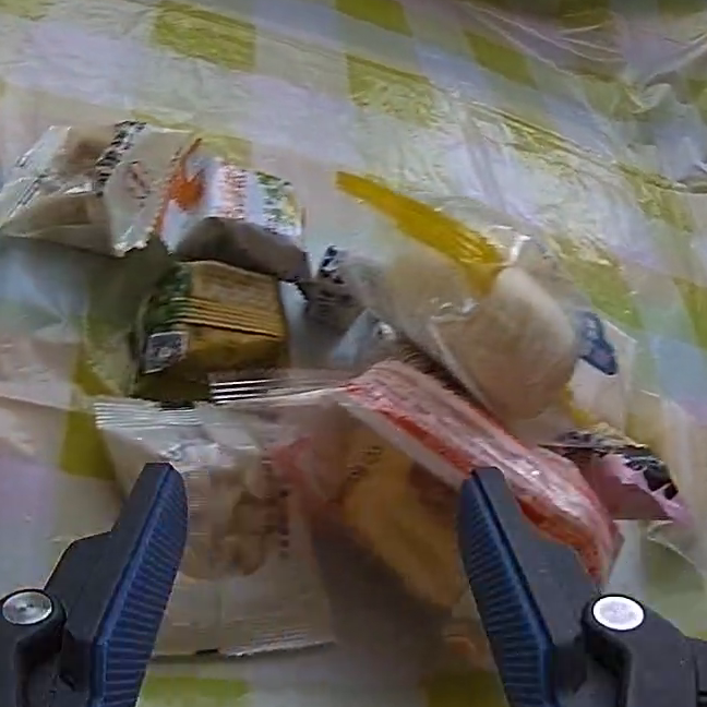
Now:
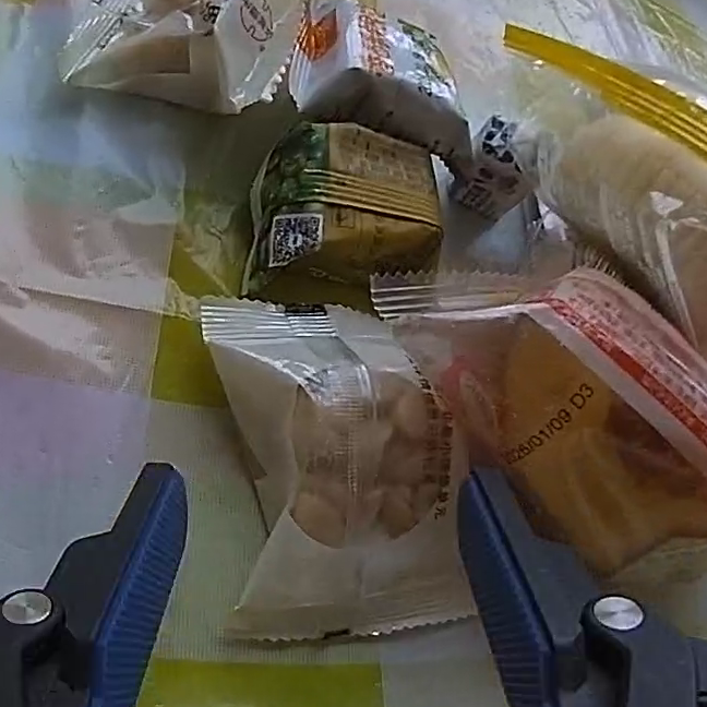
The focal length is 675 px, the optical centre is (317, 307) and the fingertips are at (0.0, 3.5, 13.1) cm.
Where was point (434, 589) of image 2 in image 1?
[286, 619]
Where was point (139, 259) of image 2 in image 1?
[51, 369]
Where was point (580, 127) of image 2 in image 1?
[386, 252]
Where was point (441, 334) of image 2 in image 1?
[271, 417]
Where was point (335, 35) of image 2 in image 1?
[202, 190]
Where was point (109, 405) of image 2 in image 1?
[29, 475]
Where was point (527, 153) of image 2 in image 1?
[354, 274]
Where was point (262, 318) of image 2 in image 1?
[142, 411]
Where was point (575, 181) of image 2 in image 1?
[379, 294]
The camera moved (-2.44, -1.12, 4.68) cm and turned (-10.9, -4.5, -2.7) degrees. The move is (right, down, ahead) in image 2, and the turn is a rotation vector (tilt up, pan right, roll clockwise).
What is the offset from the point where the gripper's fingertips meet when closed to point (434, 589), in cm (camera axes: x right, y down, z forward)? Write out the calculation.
Same point in image 1: (286, 619)
Lens distortion: noticeable, but triangulation still works here
Corrected for the turn = (286, 619) rotated by (10.9, 4.5, 2.7) degrees = (329, 473)
Shift in y = 473 − 589 = -116 px
Pixels from centre = 473 − 307 = 166 px
Depth = (focal length × move down − pixels from centre × move ahead) ÷ shift = (675 × (-1.12) − 166 × 4.68) ÷ (-116) = (-756 − 776.88) ÷ (-116) = -1532.88 ÷ (-116) = 13.2 cm
Right of the camera ≈ 2.5 cm
Down from the camera ≈ 5.9 cm
From the fingertips = (right, down, depth) − fingertips = (2.5, 5.9, 13.2) − (0.0, 3.5, 13.1) = (2.5, 2.4, 0.1) cm
If I closed now, would that point be between the fingertips? no
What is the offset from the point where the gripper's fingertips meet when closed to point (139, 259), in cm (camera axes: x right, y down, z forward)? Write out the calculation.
Same point in image 1: (51, 369)
Lens distortion: too large to triangulate
Depth ≈ 15.6 cm
Right of the camera = (x − centre x) × depth ÷ focal length = (139 − 317) × 15.6 ÷ 675 = -4.1 cm
Down from the camera = (y − centre y) × depth ÷ focal length = (259 − 307) × 15.6 ÷ 675 = -1.1 cm
From the fingertips = (right, down, depth) − fingertips = (-4.1, -1.1, 15.6) − (0.0, 3.5, 13.1) = (-4.1, -4.6, 2.5) cm
If I closed now, would that point be between the fingertips? no
